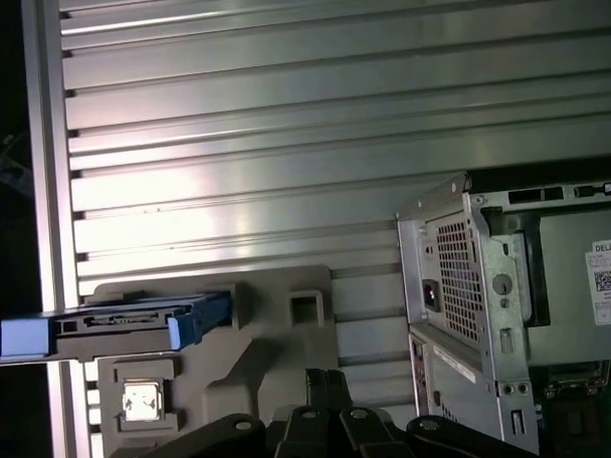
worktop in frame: yes
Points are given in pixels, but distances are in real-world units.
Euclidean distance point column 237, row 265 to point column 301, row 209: 3.1 inches
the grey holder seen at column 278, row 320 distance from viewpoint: 14.0 inches
